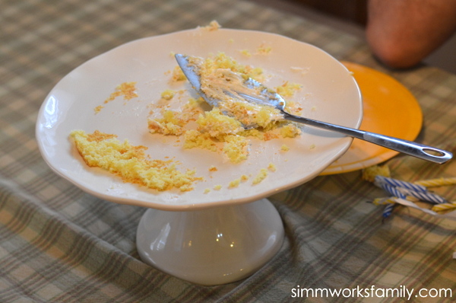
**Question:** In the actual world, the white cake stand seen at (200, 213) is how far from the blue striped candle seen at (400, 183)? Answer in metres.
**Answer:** Estimated: 0.192 m.

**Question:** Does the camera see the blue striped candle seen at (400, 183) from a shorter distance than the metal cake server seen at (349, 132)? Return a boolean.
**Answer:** False

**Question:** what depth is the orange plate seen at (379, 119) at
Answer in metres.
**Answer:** Depth: 0.758 m.

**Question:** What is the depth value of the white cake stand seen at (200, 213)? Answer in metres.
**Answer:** 0.636 m from the camera.

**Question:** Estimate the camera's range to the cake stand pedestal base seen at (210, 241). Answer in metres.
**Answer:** Maybe 0.638 m.

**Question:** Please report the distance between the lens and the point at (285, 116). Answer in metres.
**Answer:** Estimated at 0.596 m.

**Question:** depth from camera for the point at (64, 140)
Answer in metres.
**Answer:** 0.593 m.

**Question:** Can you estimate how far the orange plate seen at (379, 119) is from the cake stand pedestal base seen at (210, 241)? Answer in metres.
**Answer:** Somewhere around 0.235 m.

